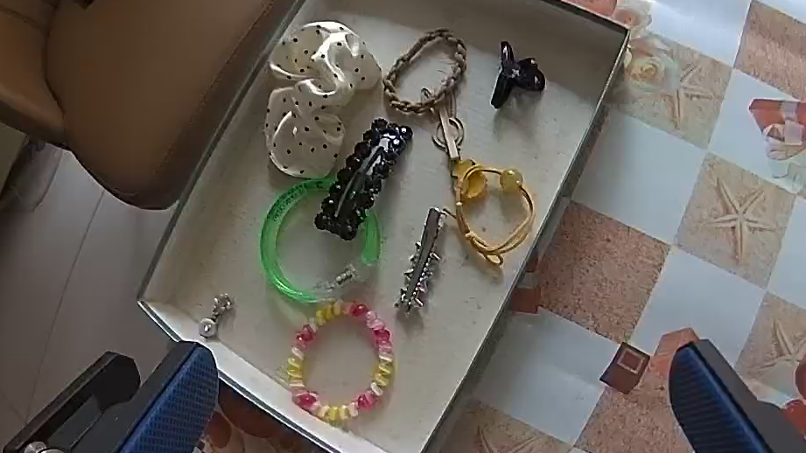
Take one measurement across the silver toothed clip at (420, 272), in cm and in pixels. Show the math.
Actual size ≈ 6.2 cm
Endpoints: (407, 312), (441, 209)
Size in the image = √((441 − 407)² + (312 − 209)²) = 108 px
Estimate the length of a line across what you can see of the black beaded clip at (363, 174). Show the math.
Actual size ≈ 7.9 cm
Endpoints: (330, 232), (393, 123)
Size in the image = √((393 − 330)² + (232 − 123)²) = 126 px
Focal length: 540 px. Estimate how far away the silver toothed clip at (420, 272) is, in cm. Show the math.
Distance from the camera = focal length × actual size ÷ size in the image = 540 × 6.2 ÷ 108 = 31.0 cm
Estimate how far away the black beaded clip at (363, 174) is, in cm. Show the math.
Distance from the camera = focal length × actual size ÷ size in the image = 540 × 7.9 ÷ 126 = 33.9 cm
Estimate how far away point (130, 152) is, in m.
0.536
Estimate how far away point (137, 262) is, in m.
1.017
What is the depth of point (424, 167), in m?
0.329
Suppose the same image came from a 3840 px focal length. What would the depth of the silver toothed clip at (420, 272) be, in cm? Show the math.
Distance from the camera = focal length × actual size ÷ size in the image = 3840 × 6.2 ÷ 108 = 220.4 cm
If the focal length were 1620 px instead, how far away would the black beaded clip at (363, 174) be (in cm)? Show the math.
Distance from the camera = focal length × actual size ÷ size in the image = 1620 × 7.9 ÷ 126 = 101.6 cm
